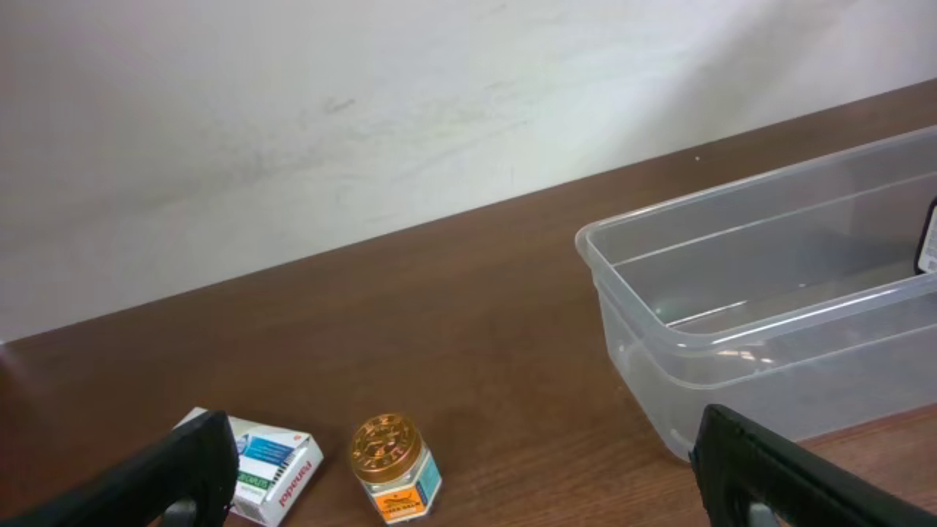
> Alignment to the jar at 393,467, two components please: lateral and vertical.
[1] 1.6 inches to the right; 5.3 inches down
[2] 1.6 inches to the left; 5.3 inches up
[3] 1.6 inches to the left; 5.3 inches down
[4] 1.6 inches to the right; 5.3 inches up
3
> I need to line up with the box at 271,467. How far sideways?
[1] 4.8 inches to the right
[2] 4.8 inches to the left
2
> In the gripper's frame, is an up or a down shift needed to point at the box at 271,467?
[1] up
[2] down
2
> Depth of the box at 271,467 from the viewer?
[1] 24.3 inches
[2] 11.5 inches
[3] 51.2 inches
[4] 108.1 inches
2
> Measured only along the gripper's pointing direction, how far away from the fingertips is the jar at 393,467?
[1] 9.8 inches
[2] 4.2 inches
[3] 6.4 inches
2
